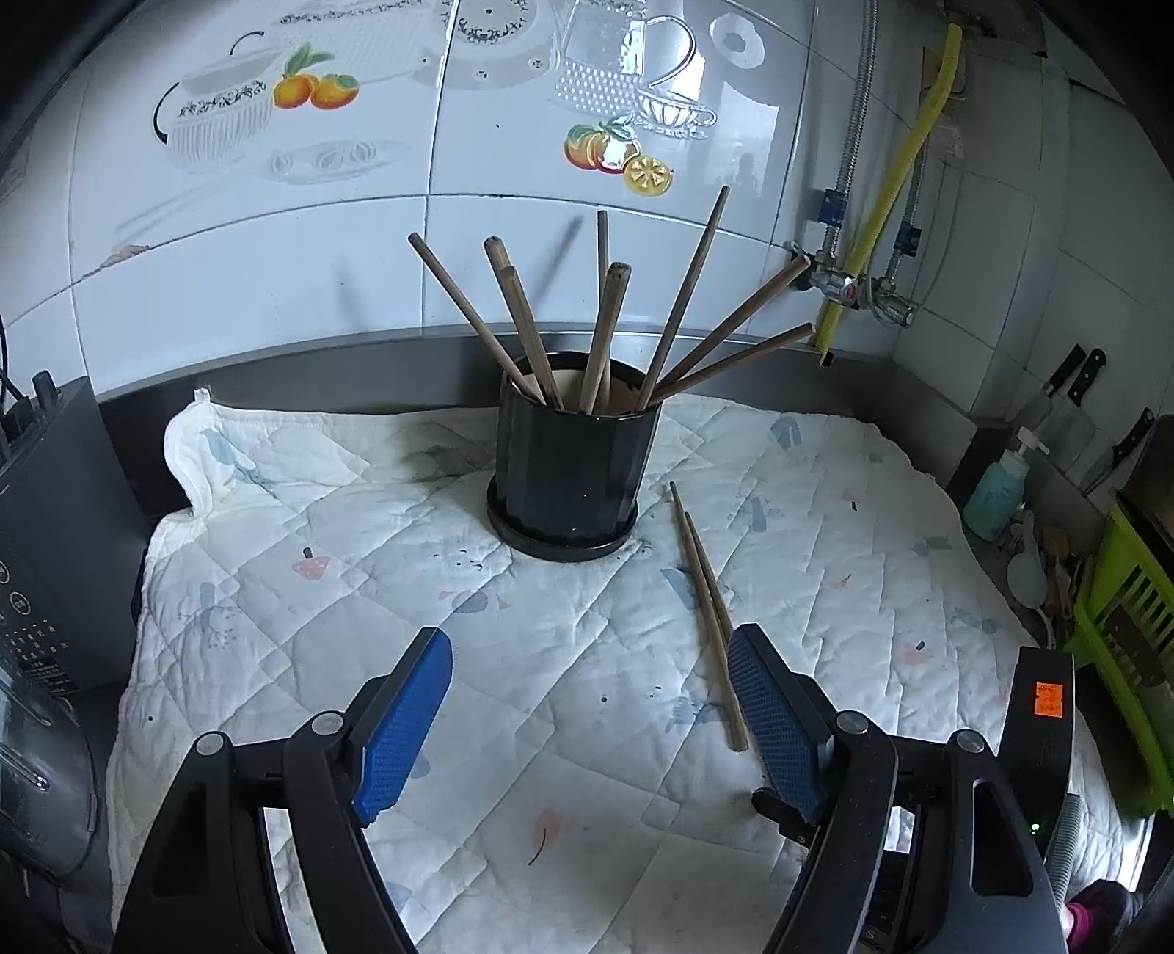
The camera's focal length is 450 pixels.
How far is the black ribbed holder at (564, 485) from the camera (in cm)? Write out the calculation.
Real size ~ 9.6 cm
Edges: (496, 462), (638, 488)
Size in the image = sqrt((638 - 496)**2 + (488 - 462)**2) = 144 px
Distance from the camera = focal length * real size / size in the image = 450 * 9.6 / 144 = 30.0 cm
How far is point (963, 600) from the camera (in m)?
0.329
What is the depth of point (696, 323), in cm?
41.8
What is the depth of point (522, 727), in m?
0.212
